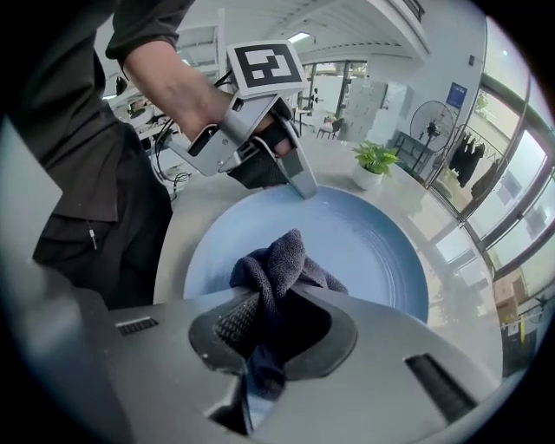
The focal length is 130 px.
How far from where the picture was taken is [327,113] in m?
3.593

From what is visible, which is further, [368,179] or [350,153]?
[350,153]

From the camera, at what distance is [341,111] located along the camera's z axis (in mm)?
3129

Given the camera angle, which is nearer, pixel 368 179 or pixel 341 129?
pixel 368 179

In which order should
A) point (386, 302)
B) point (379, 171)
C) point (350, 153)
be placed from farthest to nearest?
point (350, 153) > point (379, 171) > point (386, 302)

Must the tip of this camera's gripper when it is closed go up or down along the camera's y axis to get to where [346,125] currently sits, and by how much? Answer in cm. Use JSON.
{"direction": "up", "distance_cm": 236.1}

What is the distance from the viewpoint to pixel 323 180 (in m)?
0.264

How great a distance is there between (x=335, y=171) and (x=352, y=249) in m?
0.207

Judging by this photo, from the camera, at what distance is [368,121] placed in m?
2.030

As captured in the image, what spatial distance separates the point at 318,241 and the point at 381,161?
189mm

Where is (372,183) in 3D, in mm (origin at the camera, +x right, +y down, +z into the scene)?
(186, -70, 217)

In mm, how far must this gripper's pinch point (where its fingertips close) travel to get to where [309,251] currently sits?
72

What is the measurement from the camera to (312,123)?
3.929 metres

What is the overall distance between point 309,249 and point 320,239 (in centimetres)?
2.2

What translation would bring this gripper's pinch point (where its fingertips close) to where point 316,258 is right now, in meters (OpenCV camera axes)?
(0.056, -0.004, 0.047)

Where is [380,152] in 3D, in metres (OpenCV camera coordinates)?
(0.192, -0.125, 0.190)

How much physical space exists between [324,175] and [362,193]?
90 mm

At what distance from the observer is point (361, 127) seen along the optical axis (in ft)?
7.411

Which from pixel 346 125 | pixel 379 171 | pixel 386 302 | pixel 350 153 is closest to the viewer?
pixel 386 302

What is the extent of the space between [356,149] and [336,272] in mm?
221

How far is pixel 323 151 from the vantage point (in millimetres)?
360

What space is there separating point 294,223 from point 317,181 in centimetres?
12.8

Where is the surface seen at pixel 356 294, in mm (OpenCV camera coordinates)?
(98, 92, 133)

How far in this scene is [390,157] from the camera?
17.7 centimetres

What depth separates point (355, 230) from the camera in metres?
0.180
